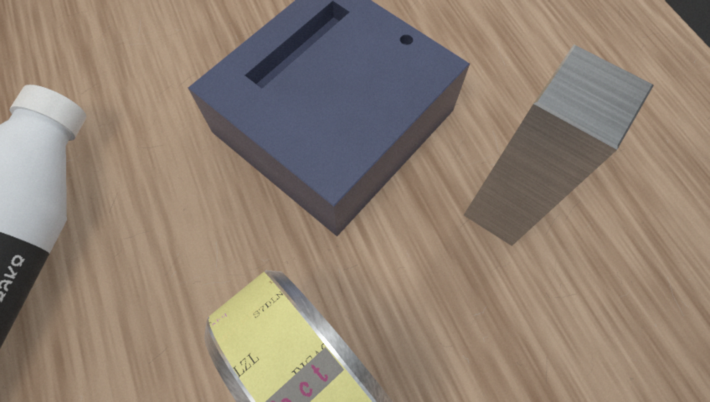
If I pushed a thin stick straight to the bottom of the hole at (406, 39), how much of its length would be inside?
Around 0.7 cm.
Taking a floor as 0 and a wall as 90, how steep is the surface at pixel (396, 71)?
Around 0°.
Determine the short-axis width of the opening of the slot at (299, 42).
Around 1.2 cm.
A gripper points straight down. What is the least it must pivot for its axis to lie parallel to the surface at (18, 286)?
Around 3°.
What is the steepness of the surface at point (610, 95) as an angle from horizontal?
Around 0°.
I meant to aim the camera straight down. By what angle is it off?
Around 23°.
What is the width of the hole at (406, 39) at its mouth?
Around 0.7 cm.
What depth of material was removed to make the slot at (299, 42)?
Around 1.2 cm.
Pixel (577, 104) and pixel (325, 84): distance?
Around 11.9 cm.
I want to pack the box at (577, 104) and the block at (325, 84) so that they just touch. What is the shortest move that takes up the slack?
Around 4.1 cm.
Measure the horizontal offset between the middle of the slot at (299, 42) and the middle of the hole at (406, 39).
Around 5.6 cm.
